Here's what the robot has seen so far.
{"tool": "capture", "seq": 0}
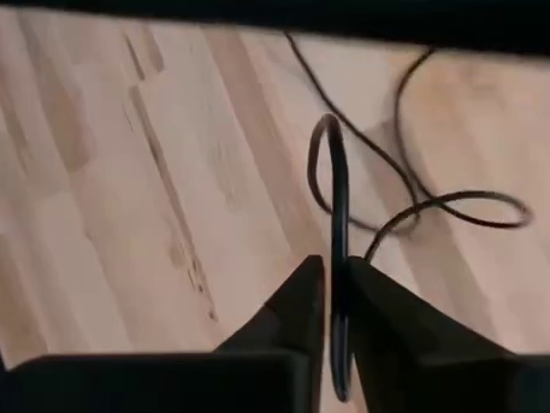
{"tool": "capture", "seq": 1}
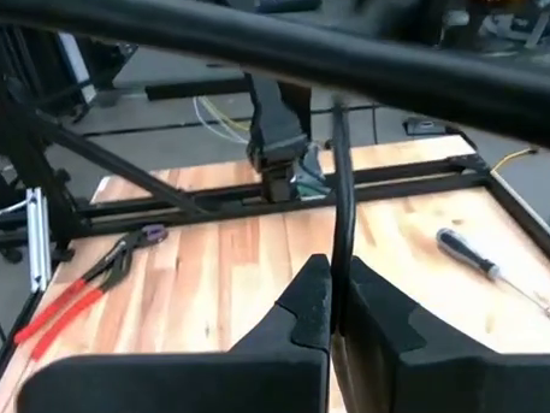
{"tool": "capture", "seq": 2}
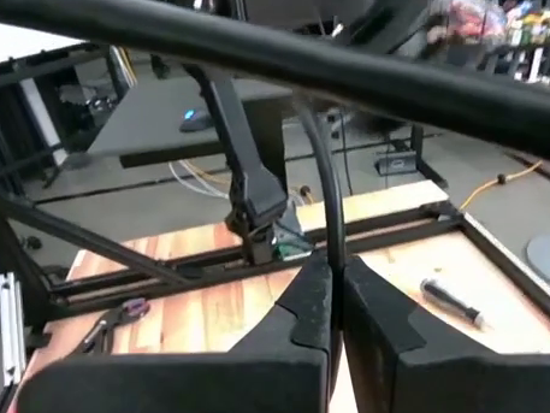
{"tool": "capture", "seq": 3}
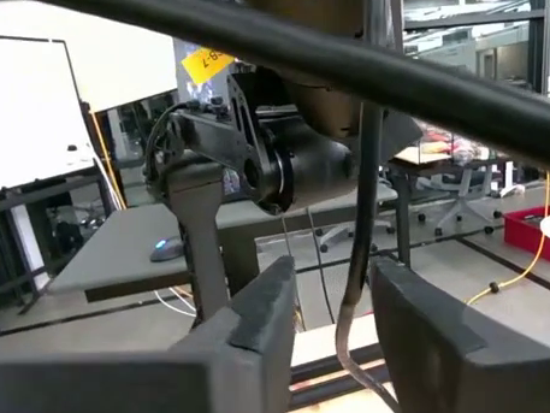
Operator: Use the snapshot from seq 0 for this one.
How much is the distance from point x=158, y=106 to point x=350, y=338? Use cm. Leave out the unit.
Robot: 31.3
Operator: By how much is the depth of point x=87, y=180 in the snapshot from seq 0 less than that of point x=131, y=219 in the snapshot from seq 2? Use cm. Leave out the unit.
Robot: 198.6
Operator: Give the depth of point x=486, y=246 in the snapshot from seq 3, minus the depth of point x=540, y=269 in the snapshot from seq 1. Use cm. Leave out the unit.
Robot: 221.8
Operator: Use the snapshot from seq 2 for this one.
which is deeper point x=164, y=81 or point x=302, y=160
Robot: point x=302, y=160
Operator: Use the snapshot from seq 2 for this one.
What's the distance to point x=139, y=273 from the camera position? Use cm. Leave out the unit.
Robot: 68.5
